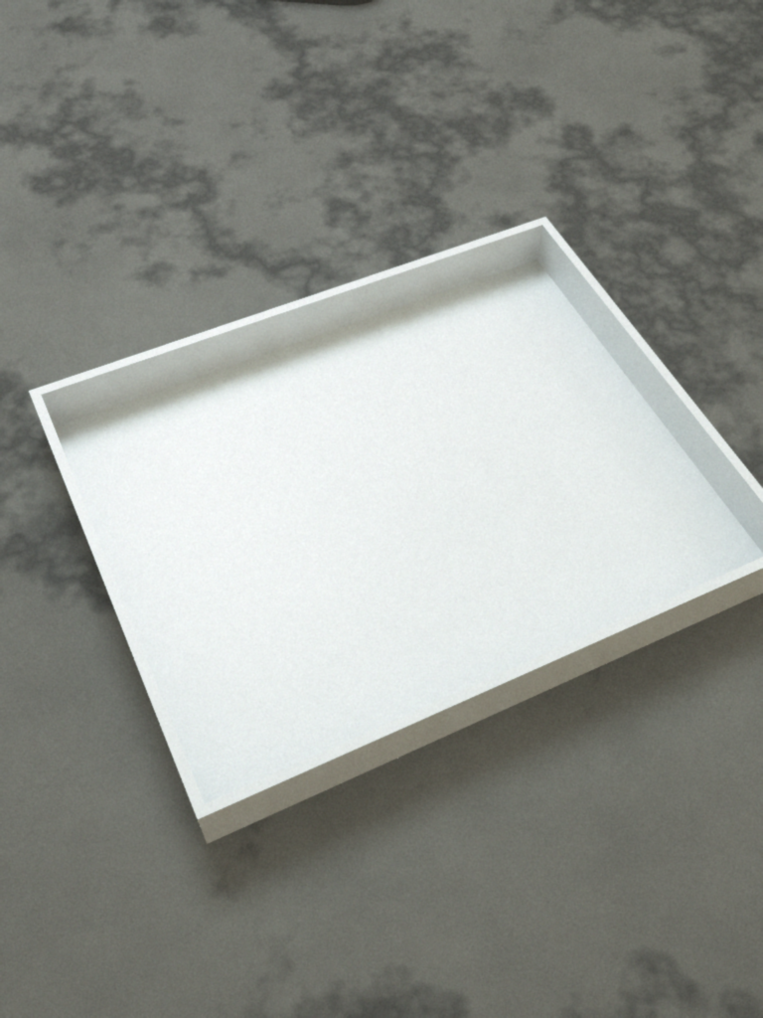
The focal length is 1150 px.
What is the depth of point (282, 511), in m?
0.428
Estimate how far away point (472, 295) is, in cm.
48.9
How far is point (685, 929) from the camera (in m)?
0.348
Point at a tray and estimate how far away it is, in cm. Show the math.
Location: (394, 514)
Edges: (118, 617), (686, 393)
Apparent size = √((686 - 118)² + (617 - 393)²) = 611 px
True size ≈ 22.3 cm
Distance from the camera = focal length · true size / apparent size = 1150 · 22.3 / 611 = 42.0 cm
